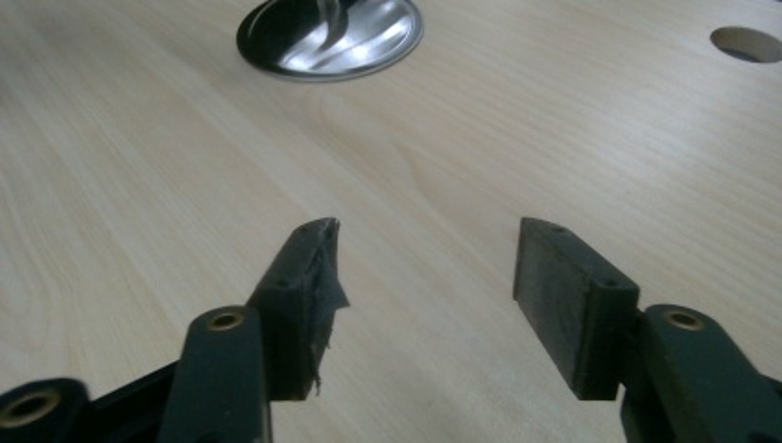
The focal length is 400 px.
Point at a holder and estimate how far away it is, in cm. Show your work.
Pixel: (329, 34)
Edges: (238, 40), (417, 40)
Size in the image = 417 - 238 = 179 px
True size ≈ 13.9 cm
Distance from the camera = focal length × true size / size in the image = 400 × 13.9 / 179 = 31.1 cm
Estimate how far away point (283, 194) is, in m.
0.237
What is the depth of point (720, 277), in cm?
19.6
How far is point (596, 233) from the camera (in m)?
0.212
